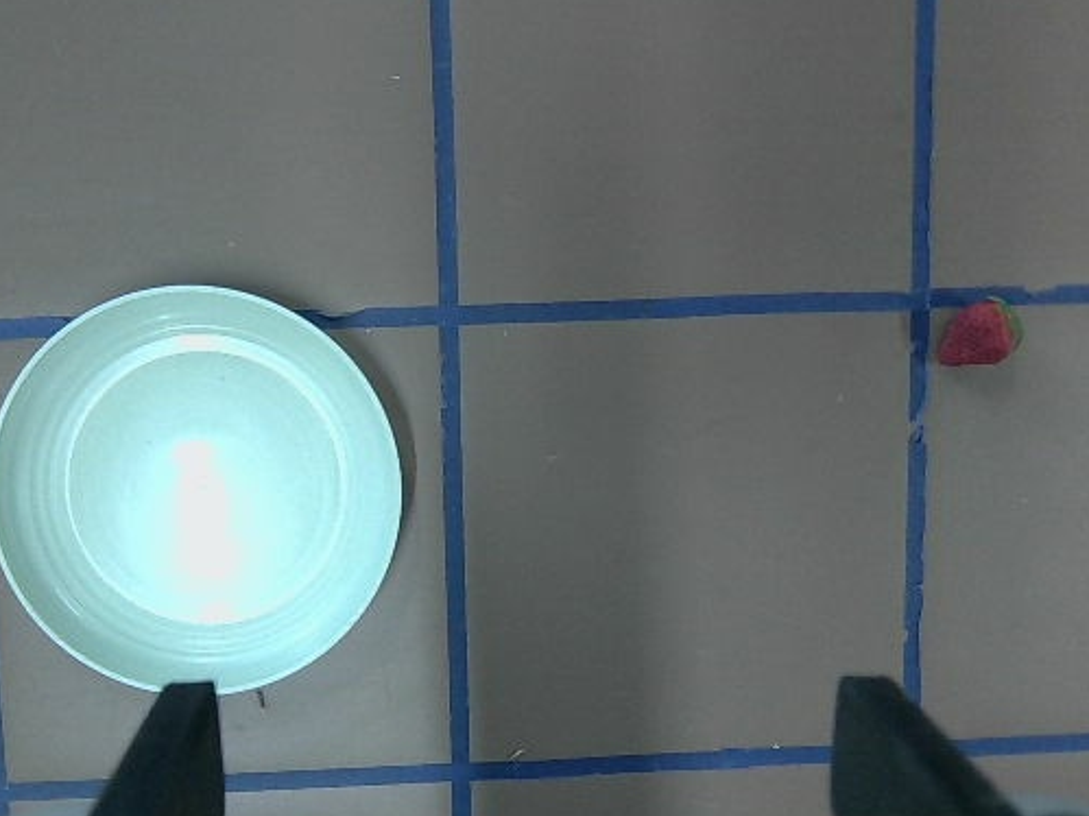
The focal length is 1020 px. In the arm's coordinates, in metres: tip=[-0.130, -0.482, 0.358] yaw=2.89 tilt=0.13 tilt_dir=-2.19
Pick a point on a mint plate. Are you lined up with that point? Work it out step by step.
Mint plate: at (190, 489)
Where the gripper would land: (457, 473)
Offset right in the image ≈ -0.133 m
Offset up in the image ≈ -0.004 m
Image right, in the arm's axes = (cos(yaw), sin(yaw)) = (cos(2.89), sin(2.89)) = (-0.969, 0.249)
Image up, in the arm's axes = (-sin(yaw), cos(yaw)) = (-0.249, -0.969)
Move = offset right × image right + offset up × image up = -0.133 × (-0.969, 0.249) + (-0.004) × (-0.249, -0.969) = (0.130, -0.029) m
New position = tip + move = (-0.130, -0.482) + (0.130, -0.029) = (0.000, -0.511) m
Length of the move = √(0.130² + (-0.029)²) = 0.133 m
Lined up (within 0.02 m)? 0.133 ≥ 0.02, so no
